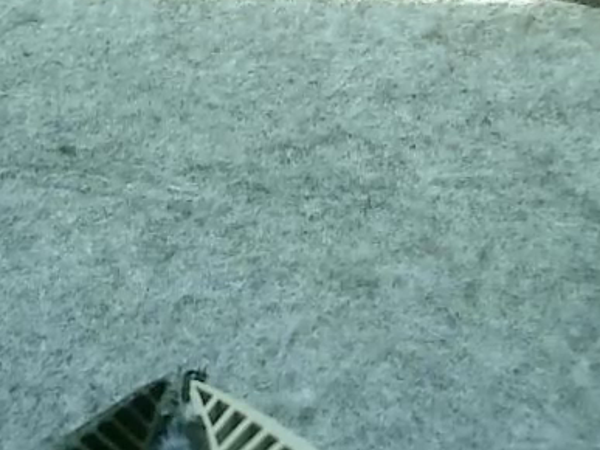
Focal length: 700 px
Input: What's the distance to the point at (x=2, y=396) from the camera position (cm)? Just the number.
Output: 18.0
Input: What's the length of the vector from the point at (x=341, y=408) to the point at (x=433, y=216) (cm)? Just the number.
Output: 5.9
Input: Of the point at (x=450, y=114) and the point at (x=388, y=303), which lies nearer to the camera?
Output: point at (x=388, y=303)
